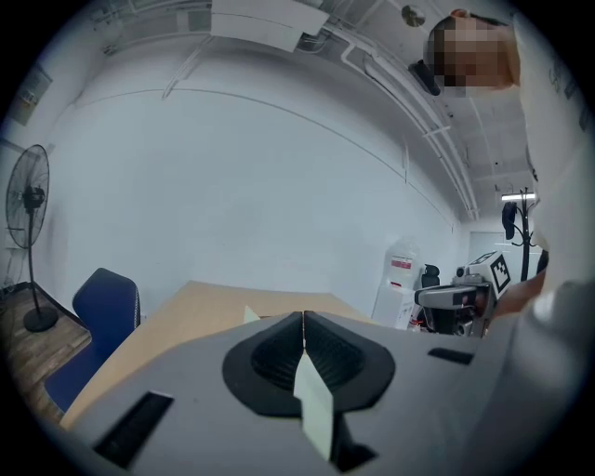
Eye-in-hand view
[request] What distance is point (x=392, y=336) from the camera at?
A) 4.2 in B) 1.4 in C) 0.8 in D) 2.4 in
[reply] D)
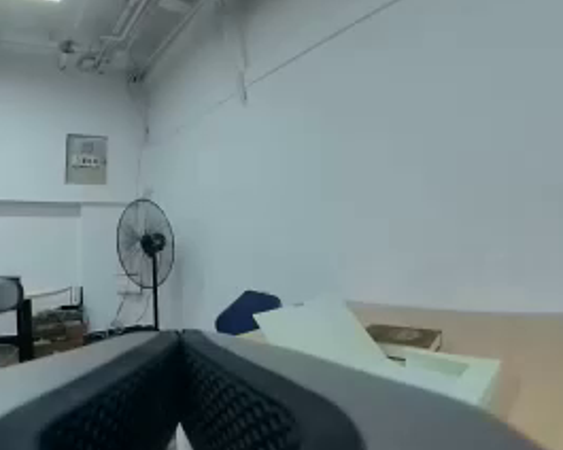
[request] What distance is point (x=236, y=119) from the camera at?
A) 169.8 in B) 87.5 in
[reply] B)
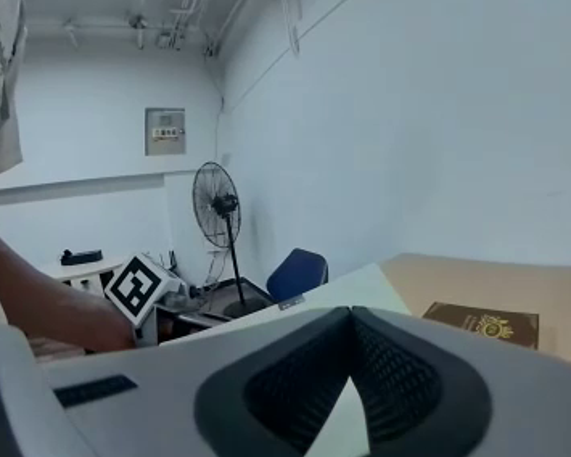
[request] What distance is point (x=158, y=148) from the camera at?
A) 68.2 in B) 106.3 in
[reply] B)
